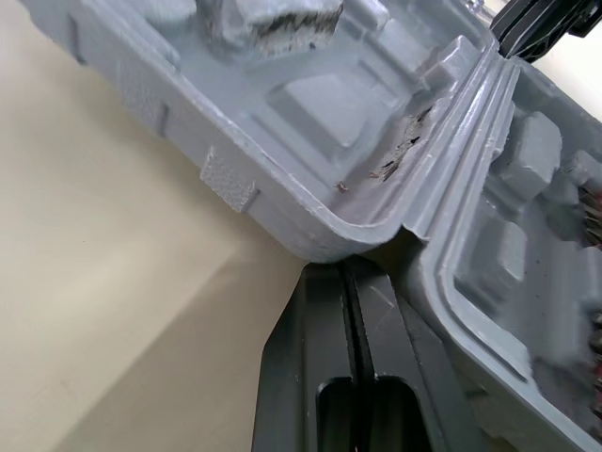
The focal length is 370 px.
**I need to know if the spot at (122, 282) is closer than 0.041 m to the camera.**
Nope.

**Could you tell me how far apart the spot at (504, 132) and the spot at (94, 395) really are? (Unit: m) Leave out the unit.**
0.150

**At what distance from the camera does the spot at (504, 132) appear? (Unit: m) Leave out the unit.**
0.137

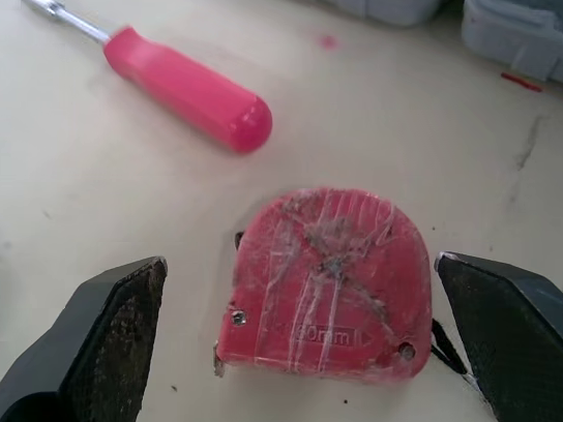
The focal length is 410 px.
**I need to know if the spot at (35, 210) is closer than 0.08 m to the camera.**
Nope.

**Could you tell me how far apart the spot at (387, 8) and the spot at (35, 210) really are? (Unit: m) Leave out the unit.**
0.158

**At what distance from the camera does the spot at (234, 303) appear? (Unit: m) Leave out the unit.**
0.106

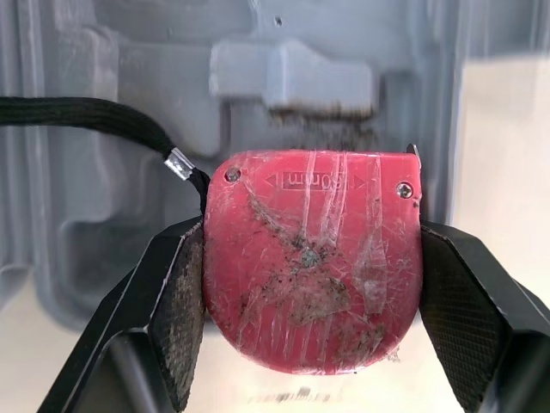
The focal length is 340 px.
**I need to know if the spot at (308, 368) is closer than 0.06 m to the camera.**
Nope.

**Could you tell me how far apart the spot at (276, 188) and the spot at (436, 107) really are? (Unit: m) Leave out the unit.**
0.053

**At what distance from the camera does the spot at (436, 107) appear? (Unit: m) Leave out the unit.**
0.096

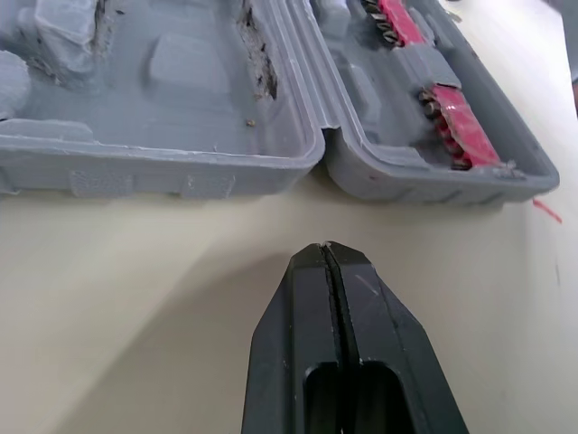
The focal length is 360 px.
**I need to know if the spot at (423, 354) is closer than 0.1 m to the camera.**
Yep.

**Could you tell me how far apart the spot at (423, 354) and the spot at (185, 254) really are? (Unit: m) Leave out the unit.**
0.063

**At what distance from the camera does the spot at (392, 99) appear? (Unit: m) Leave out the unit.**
0.162

